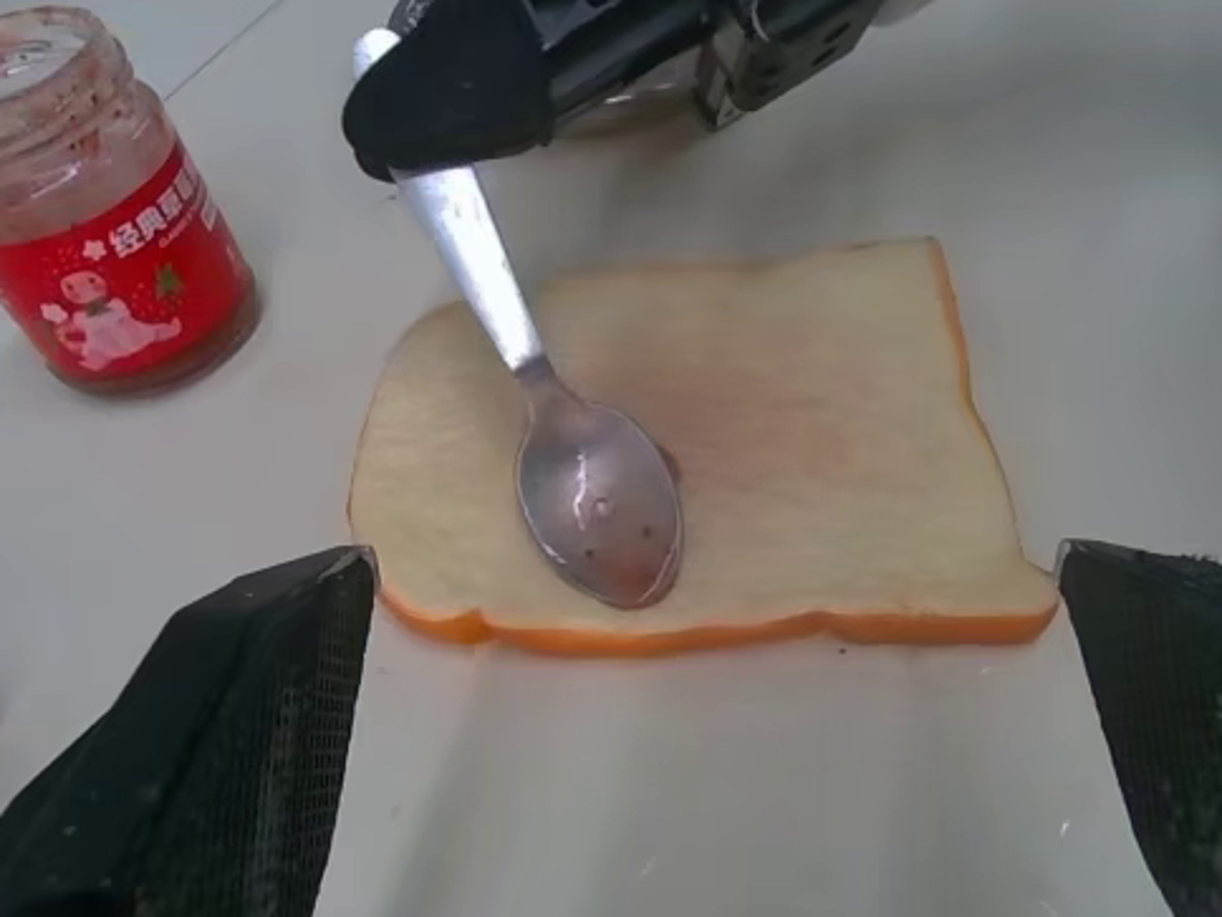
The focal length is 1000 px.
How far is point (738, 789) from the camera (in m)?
0.17
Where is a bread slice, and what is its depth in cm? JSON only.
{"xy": [801, 387], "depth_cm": 21.5}
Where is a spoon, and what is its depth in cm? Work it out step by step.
Position in the image: (599, 496)
Opposite edges: (436, 172), (652, 603)
Size in the image = √((652 − 436)² + (603 − 172)²) = 482 px
True size ≈ 9.1 cm
Depth = focal length × true size ÷ size in the image = 1000 × 9.1 ÷ 482 = 18.9 cm
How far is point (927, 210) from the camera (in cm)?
26.2
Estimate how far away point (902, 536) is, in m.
0.19
